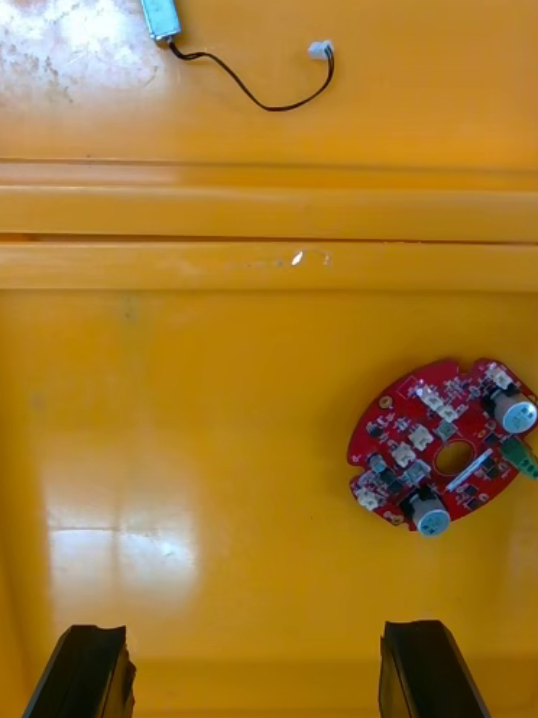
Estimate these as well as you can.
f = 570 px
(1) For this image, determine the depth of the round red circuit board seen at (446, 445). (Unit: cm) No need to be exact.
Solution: It's about 26 centimeters away.
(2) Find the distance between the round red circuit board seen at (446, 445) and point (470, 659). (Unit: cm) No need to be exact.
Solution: Close to 15 centimeters.
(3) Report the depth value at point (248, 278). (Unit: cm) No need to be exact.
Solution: It's about 18 centimeters away.
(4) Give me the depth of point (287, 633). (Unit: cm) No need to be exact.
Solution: About 31 centimeters.
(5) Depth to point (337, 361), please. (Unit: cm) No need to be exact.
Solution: 26 centimeters from the camera.
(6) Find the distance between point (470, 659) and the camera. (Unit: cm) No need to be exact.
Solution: 32 centimeters, roughly.
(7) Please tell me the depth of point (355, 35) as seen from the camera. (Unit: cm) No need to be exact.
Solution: Depth: 21 centimeters.
